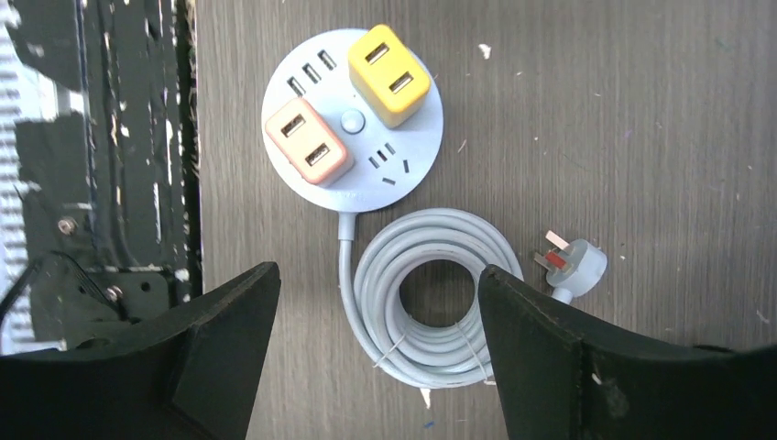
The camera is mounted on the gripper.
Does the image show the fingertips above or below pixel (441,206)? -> Below.
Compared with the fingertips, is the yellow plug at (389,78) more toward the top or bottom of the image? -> Top.
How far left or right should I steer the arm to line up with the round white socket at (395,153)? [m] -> Right 0.010 m.
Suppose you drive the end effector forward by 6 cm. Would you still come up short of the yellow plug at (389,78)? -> Yes.
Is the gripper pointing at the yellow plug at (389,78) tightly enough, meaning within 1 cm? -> No.
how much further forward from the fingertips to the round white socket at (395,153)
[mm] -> About 102 mm.
